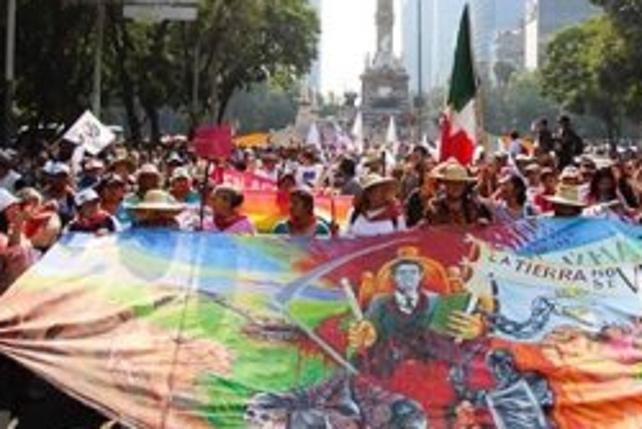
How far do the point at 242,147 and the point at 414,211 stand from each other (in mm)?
21870

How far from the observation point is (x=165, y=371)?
18.8 feet

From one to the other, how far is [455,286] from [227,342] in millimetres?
1284

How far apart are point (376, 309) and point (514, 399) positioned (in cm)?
87

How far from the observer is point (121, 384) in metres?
5.60

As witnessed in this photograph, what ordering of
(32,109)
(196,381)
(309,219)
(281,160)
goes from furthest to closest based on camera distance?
(32,109) > (281,160) > (309,219) > (196,381)

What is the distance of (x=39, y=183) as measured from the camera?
1376cm

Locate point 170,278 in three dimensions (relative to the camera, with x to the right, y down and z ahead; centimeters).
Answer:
(-81, 34, 621)

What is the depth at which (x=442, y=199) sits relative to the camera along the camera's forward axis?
26.7 ft

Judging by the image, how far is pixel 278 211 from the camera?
45.2 ft

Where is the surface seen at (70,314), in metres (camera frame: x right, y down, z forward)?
(-1.27, 0.51, 5.88)

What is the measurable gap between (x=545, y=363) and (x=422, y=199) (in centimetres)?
414

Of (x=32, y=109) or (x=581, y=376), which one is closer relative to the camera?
(x=581, y=376)

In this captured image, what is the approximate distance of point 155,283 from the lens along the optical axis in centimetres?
616

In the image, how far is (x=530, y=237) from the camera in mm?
6592

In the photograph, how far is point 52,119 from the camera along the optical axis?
3574 cm

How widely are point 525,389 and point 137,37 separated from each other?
4081 centimetres

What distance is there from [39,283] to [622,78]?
50975 mm

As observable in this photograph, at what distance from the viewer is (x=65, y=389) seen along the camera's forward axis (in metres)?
5.54

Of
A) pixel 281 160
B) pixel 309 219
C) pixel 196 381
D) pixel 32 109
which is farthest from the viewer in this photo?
pixel 32 109

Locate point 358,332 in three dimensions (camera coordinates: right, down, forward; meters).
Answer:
(0.20, 0.62, 6.03)

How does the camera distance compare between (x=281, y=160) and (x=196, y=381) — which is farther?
(x=281, y=160)
